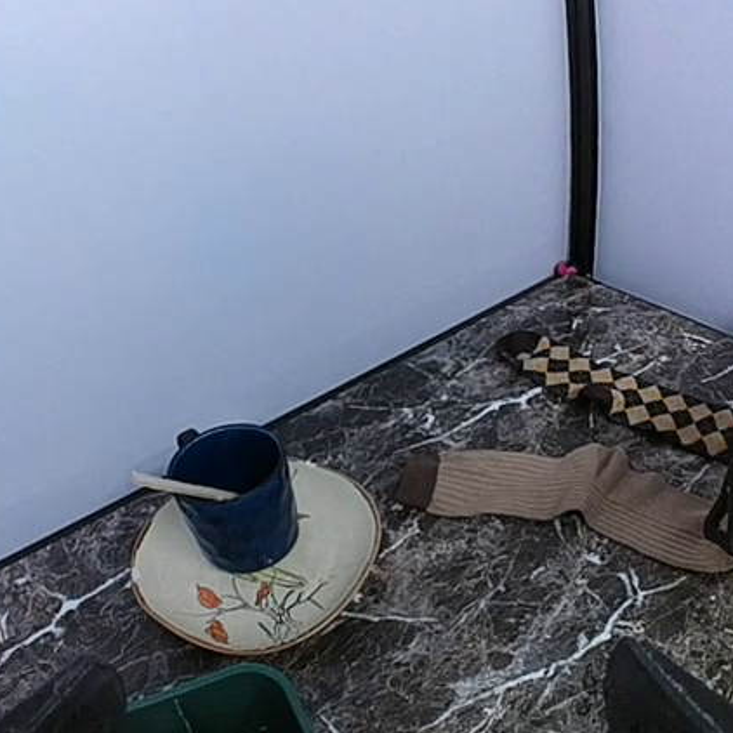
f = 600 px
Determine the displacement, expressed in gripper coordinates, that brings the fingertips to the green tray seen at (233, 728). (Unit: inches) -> It's 3.0 inches to the left, 9.6 inches down and 5.6 inches forward in the gripper's frame.
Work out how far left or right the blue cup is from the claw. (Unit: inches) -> That's 3.0 inches to the left.
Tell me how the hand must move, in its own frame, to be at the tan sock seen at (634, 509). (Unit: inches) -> In the end effector's own frame, reaching the tan sock seen at (634, 509) takes a move of 9.1 inches to the right, 7.9 inches down and 12.0 inches forward.
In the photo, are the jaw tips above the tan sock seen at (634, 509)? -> No.
